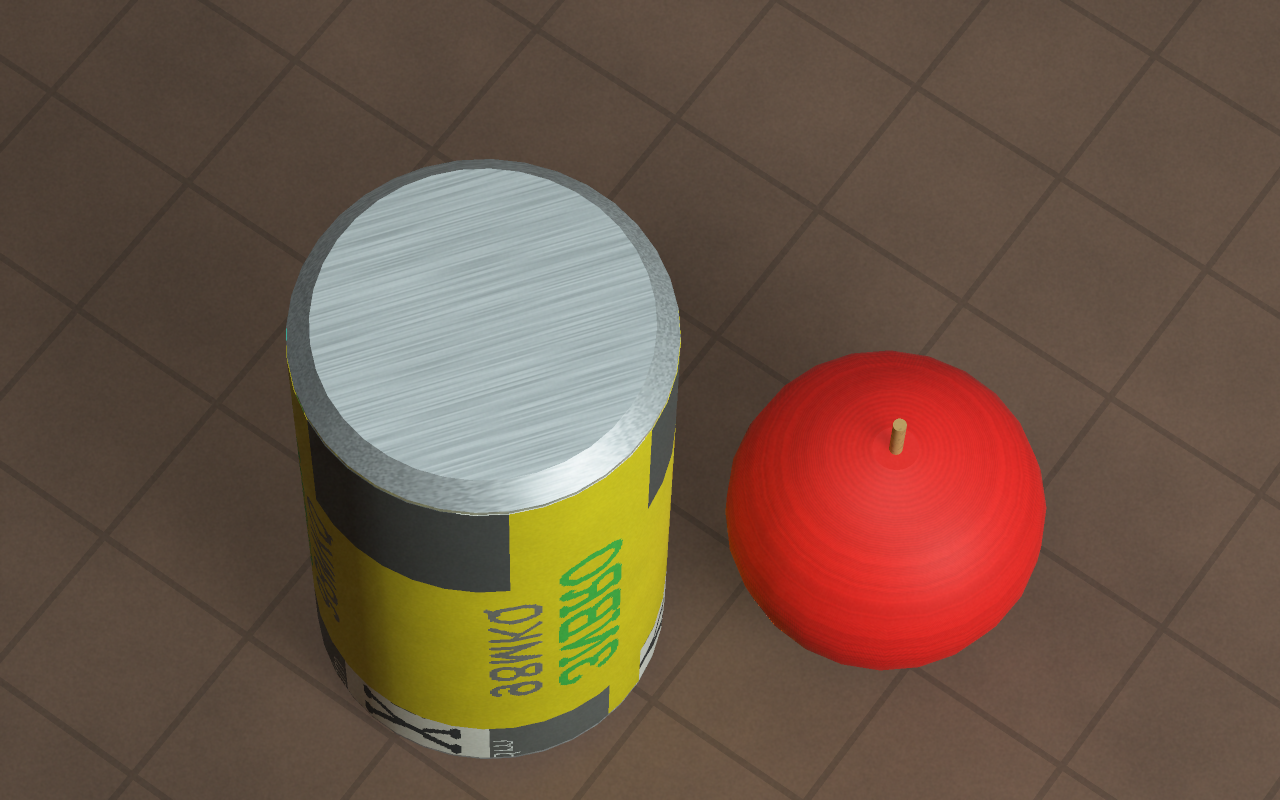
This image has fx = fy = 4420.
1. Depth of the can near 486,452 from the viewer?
The z-distance from the camera to the can near 486,452 is 72.5cm.
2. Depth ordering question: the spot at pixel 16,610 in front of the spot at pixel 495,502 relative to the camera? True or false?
false
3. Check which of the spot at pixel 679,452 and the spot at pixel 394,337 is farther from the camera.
In terms of distance to the camera, between the spot at pixel 679,452 and the spot at pixel 394,337 the larger belongs to the spot at pixel 679,452.
